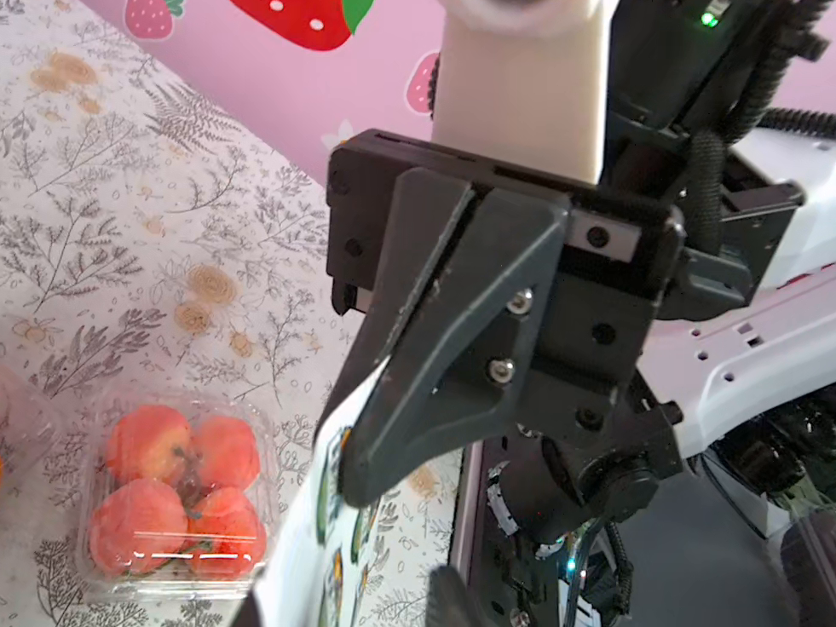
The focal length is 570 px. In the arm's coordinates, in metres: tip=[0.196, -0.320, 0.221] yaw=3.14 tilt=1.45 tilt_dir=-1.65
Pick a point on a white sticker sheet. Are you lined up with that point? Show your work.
White sticker sheet: pixel (301, 572)
Spot straight below the gripper: (342, 607)
Offset right in the picture ≈ -0.012 m
Offset up in the picture ≈ -0.002 m
Picture right, in the arm's axes = (cos(yaw), sin(yaw)) = (cos(3.14), sin(3.14)) = (-1.000, 0.002)
Picture up, in the arm's axes = (-sin(yaw), cos(yaw)) = (-0.002, -1.000)
Move = offset right × picture right + offset up × picture up = -0.012 × (-1.000, 0.002) + (-0.002) × (-0.002, -1.000) = (0.012, 0.002) m
Target = tip + move = (0.196, -0.320) + (0.012, 0.002) = (0.208, -0.318) m
Length of the move = √(0.012² + 0.002²) = 0.012 m
Lined up (within 0.02 m)? 0.012 < 0.02, so yes
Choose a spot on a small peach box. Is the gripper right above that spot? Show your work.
Small peach box: pixel (177, 491)
Spot straight below the gripper: (342, 607)
Offset right in the picture ≈ -0.006 m
Offset up in the picture ≈ 0.120 m
Picture right, in the arm's axes = (cos(yaw), sin(yaw)) = (cos(3.14), sin(3.14)) = (-1.000, 0.002)
Picture up, in the arm's axes = (-sin(yaw), cos(yaw)) = (-0.002, -1.000)
Move = offset right × picture right + offset up × picture up = -0.006 × (-1.000, 0.002) + 0.120 × (-0.002, -1.000) = (0.006, -0.120) m
Target = tip + move = (0.196, -0.320) + (0.006, -0.120) = (0.202, -0.440) m
Length of the move = √(0.006² + (-0.120)²) = 0.120 m
Lined up (within 0.02 m)? 0.120 ≥ 0.02, so no
